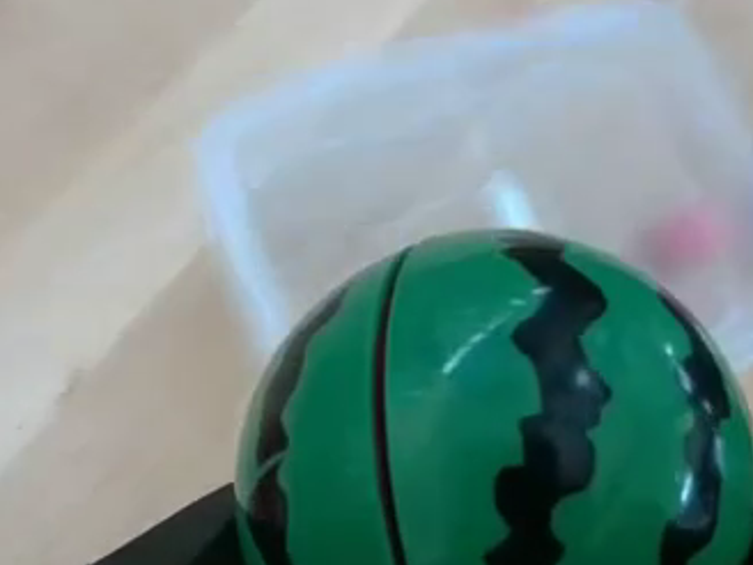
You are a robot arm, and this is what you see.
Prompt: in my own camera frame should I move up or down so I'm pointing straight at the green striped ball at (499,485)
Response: Up.

